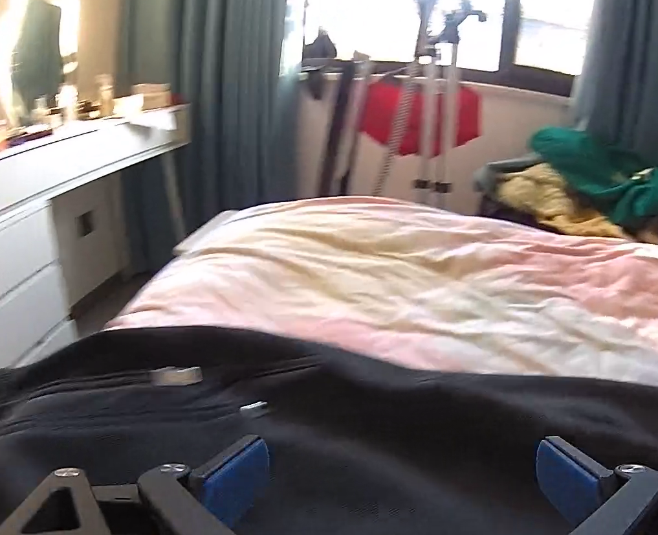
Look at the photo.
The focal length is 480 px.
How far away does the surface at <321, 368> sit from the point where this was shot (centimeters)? Its depth is about 28.5 centimeters.
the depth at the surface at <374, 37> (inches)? Roughly 72.7 inches.
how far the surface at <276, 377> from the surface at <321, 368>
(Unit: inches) About 1.1 inches.
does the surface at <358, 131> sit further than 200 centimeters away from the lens No.
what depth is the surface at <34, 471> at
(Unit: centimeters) Roughly 18.8 centimeters.
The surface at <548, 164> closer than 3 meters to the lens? Yes.
